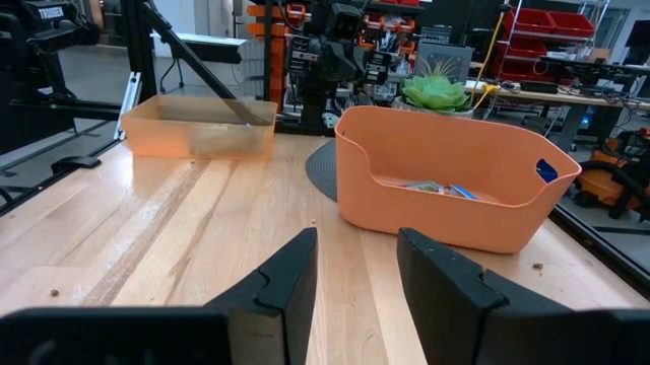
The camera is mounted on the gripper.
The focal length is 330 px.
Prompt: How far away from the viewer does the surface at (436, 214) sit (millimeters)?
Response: 370 millimeters

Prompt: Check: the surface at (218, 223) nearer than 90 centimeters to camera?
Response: yes

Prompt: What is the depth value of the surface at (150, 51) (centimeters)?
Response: 66 centimeters

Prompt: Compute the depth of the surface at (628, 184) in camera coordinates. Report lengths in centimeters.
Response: 217 centimeters

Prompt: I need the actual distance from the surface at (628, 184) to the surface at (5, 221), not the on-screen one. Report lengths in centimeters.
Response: 297 centimeters

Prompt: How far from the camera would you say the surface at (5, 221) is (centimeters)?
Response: 36 centimeters

